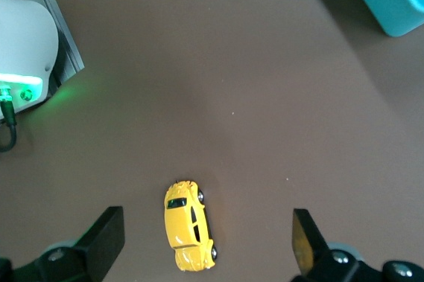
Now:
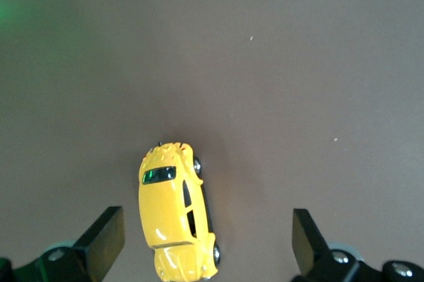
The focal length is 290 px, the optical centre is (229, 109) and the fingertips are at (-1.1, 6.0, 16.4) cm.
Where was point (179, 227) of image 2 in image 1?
[189, 235]
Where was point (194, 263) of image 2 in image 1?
[199, 258]
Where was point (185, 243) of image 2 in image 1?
[193, 245]
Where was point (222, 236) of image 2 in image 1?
[218, 241]
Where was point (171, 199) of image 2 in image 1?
[184, 218]
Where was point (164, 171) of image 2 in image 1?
[179, 200]
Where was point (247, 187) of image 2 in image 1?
[233, 210]
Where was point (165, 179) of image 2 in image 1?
[180, 206]
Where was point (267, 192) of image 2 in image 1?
[246, 213]
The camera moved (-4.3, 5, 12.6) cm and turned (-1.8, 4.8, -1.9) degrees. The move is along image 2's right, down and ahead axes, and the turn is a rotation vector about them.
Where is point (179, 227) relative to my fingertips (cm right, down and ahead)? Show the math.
Same point in image 1: (189, 235)
Lens distortion: small, but the point shifts too little to triangulate reliably
Depth ≈ 20.1 cm
Right of the camera = (x - centre x) · depth / focal length = (179 - 229) · 20.1 / 290 = -3.5 cm
Down from the camera = (y - centre y) · depth / focal length = (227 - 109) · 20.1 / 290 = 8.2 cm
Offset = (right, down, depth) - fingertips = (-3.5, 8.2, 20.1) - (-1.1, 6.0, 16.4) = (-2.4, 2.2, 3.7) cm
If I closed now, would that point be between the fingertips? no
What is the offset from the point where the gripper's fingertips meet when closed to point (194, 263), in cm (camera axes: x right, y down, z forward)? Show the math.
Same point in image 1: (199, 258)
Lens distortion: small
Without the rotation = (199, 258) rotated by (1.8, -4.8, 1.9) degrees = (170, 247)
Parallax in x = 170 - 194 = -24 px
Pixels from centre = 170 - 229 = -59 px
Depth = (focal length · move right - pixels from centre · move ahead) / parallax = (290 · (-4.3) - (-59) · 12.6) / (-24) = (-1247 - (-743.4)) / (-24) = -503.6 / (-24) = 21.0 cm
Right of the camera ≈ -2.6 cm
Down from the camera ≈ 11.3 cm
Offset = (right, down, depth) - fingertips = (-2.6, 11.3, 21.0) - (-1.1, 6.0, 16.4) = (-1.5, 5.3, 4.6) cm
If I closed now, would that point be between the fingertips? no
